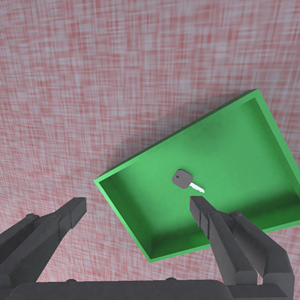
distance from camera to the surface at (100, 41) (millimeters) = 223
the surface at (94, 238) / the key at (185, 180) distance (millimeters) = 224
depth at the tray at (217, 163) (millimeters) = 226
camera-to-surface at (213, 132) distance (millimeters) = 216
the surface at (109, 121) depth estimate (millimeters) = 253
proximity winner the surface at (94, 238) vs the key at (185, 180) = key at (185, 180)
